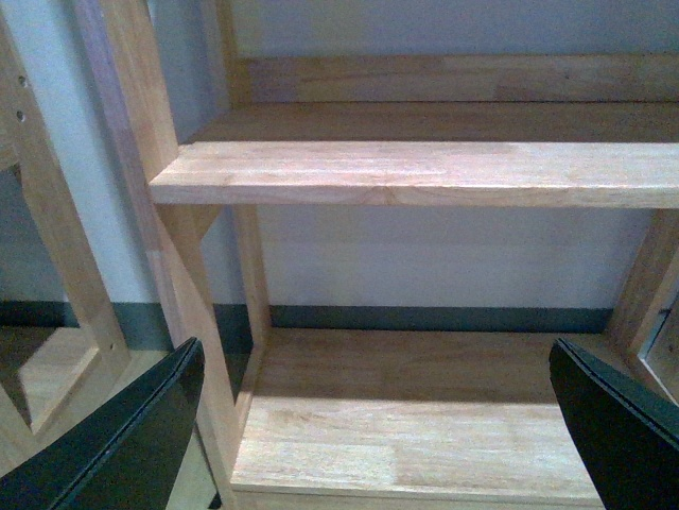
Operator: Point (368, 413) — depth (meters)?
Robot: 0.626
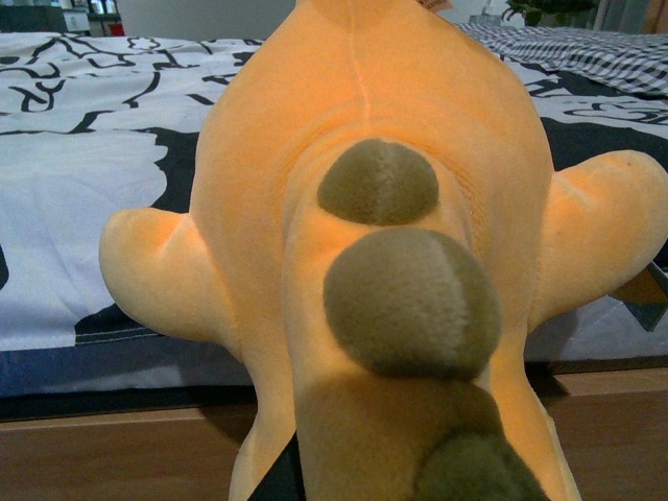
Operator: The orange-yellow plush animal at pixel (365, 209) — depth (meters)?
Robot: 0.068
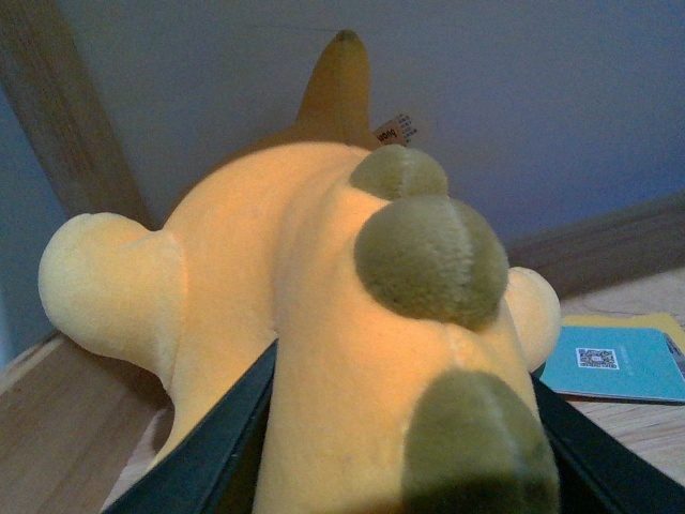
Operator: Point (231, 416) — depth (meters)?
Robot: 0.071
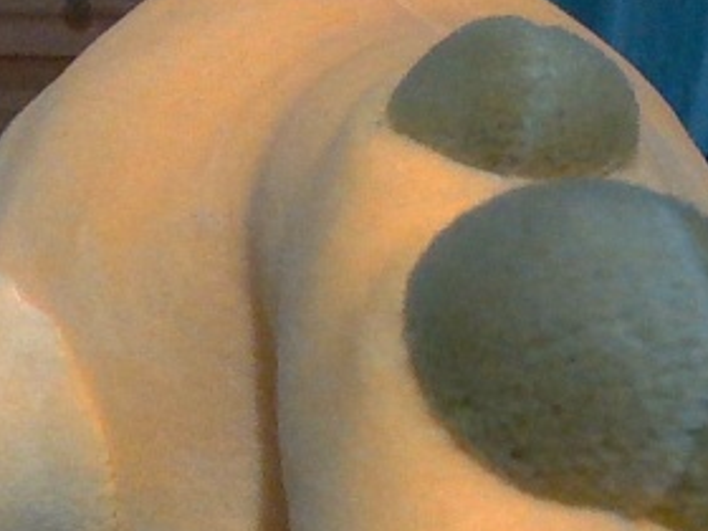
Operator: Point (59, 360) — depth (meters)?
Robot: 0.126
